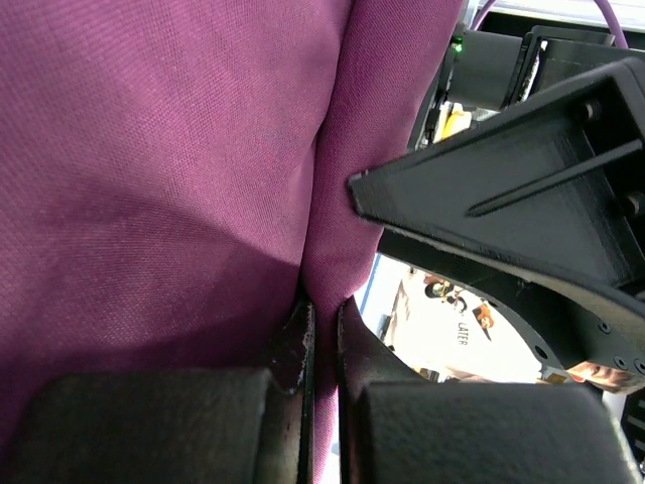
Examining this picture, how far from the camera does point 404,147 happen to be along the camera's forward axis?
123 millimetres

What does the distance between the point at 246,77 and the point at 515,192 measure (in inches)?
3.24

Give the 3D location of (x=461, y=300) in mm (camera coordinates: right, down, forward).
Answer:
(369, 158, 1093)

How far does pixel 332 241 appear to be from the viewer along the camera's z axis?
4.94 inches

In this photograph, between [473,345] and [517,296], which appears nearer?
[517,296]

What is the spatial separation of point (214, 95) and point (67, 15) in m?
0.030

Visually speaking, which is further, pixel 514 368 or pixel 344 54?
pixel 514 368

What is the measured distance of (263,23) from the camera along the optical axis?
0.268ft

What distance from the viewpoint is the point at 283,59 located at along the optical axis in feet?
0.300

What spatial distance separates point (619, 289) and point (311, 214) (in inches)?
3.57

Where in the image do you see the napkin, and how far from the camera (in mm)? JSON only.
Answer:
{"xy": [161, 171], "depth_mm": 69}

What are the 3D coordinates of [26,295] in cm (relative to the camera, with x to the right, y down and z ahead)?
(-4.3, 0.7, 5.6)

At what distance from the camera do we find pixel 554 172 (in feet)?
0.377

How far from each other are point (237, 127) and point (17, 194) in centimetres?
4.4

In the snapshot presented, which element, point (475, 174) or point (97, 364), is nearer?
point (97, 364)

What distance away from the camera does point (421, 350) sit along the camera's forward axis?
108.4 cm

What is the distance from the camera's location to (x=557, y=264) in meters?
0.112

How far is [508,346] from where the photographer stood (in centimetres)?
105.5
